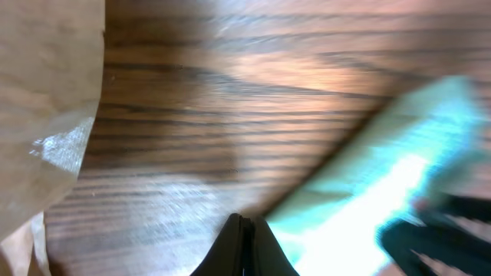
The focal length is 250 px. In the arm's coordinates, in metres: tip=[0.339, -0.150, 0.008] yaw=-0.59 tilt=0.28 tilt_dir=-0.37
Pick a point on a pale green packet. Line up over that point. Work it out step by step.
Pale green packet: pixel (416, 142)
Where the gripper would land: (232, 197)
Offset right in the picture ~ 0.076 m
Offset up in the picture ~ 0.026 m
Picture right, in the arm's axes = (cos(yaw), sin(yaw)) = (cos(-0.59), sin(-0.59)) = (0.831, -0.556)
Picture up, in the arm's axes = (-sin(yaw), cos(yaw)) = (0.556, 0.831)
Move = offset right * picture right + offset up * picture up = 0.076 * (0.831, -0.556) + 0.026 * (0.556, 0.831) = (0.078, -0.021) m
Target = tip + move = (0.339, -0.150) + (0.078, -0.021) = (0.417, -0.171) m
Length of the move = sqrt(0.078**2 + (-0.021)**2) = 0.081 m
Lined up to begin with (within 0.02 m)? 0.081 >= 0.02, so no
